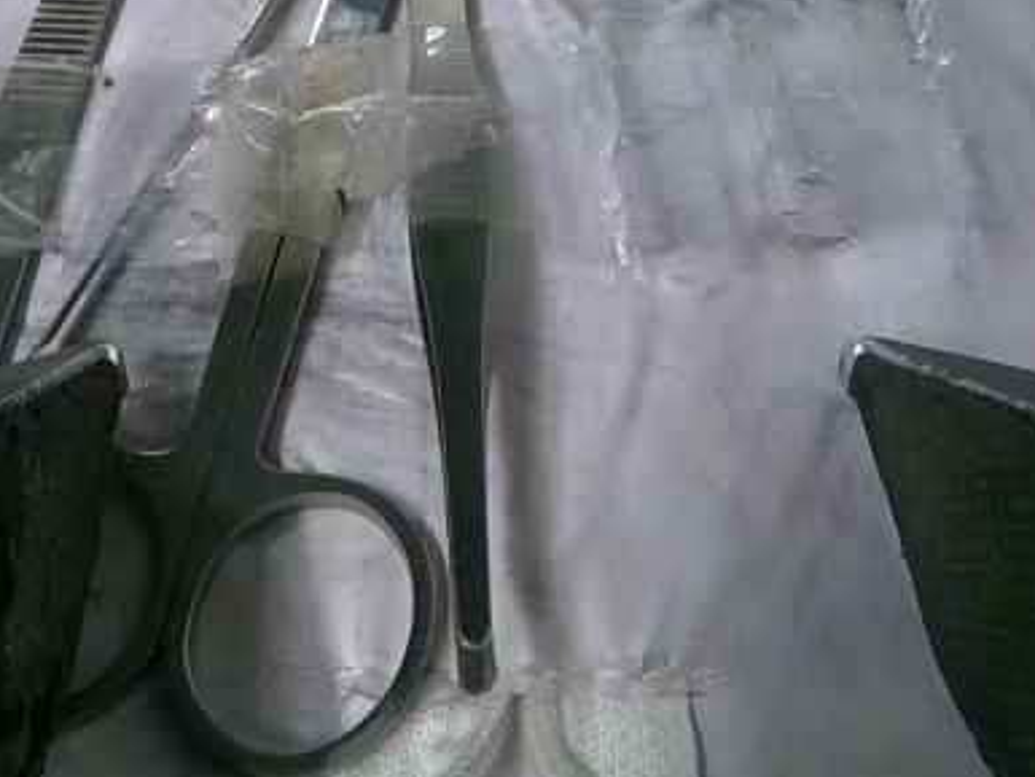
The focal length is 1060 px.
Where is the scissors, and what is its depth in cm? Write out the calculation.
Location: (208, 490)
Opposite edges: (116, 471), (429, 537)
Size in pixels = sqrt((429 - 116)^2 + (537 - 471)^2) = 320 px
Physical size ≈ 2.7 cm
Distance = focal length * physical size / size in pixels = 1060 * 2.7 / 320 = 8.9 cm
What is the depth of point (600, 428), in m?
0.091
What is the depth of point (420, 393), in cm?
9.4
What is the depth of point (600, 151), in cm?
10.8
